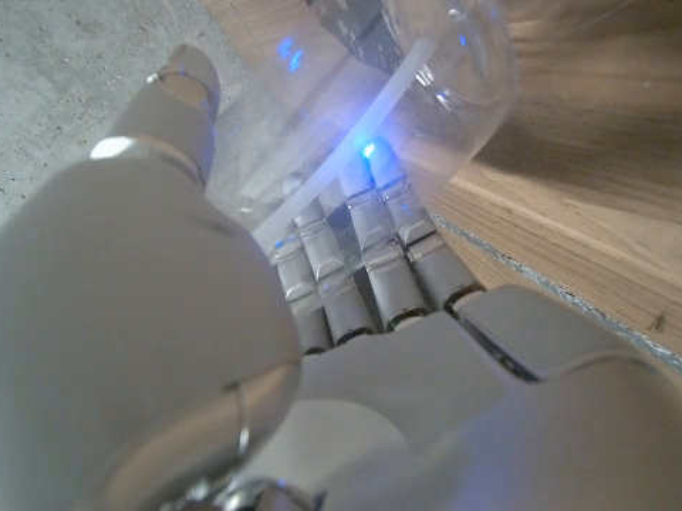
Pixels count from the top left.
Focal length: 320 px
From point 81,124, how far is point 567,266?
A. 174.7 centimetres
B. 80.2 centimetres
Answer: B.
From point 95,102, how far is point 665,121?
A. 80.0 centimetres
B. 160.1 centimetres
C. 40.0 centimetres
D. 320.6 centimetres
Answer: A.
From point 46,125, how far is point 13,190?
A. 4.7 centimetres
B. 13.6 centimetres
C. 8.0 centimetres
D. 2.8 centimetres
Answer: B.
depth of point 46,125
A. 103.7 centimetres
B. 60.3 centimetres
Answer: B.
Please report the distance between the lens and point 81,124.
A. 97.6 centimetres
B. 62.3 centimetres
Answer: B.
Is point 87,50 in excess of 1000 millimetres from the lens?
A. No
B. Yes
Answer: A.
